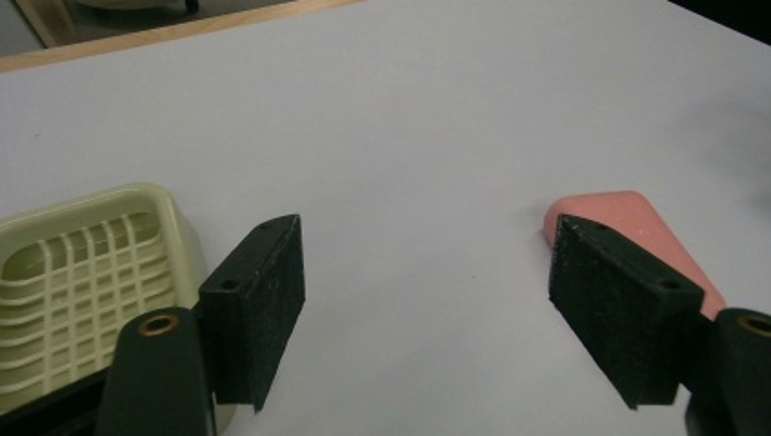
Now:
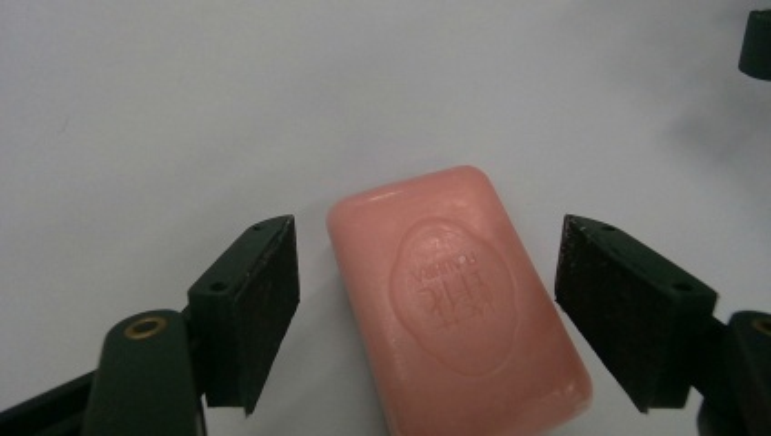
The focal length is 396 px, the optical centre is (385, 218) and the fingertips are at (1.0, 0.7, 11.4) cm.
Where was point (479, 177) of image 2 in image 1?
[641, 197]
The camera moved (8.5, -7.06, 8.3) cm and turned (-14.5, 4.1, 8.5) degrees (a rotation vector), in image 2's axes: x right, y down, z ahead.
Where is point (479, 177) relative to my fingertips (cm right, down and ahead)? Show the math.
Match in image 1: (641, 197)
Lens distortion: small
Without the rotation = (641, 197) rotated by (14.5, -4.1, -8.5) degrees = (602, 59)
Disparity in x = 602 - 479 = 123 px
Pixels from centre = 602 - 385 = 217 px
Depth = (focal length * move right - pixels from centre * move ahead) / disparity = (396 * 8.5 - 217 * 8.3) / 123 = (3366 - 1801.1) / 123 = 1564.9 / 123 = 12.7 cm
Right of the camera = (x - centre x) * depth / focal length = (479 - 385) * 12.7 / 396 = 3.0 cm
Down from the camera = (y - centre y) * depth / focal length = (177 - 218) * 12.7 / 396 = -1.3 cm
Offset = (right, down, depth) - fingertips = (3.0, -1.3, 12.7) - (1.0, 0.7, 11.4) = (2.0, -2.0, 1.3) cm
Is that point where the fingertips would close? no
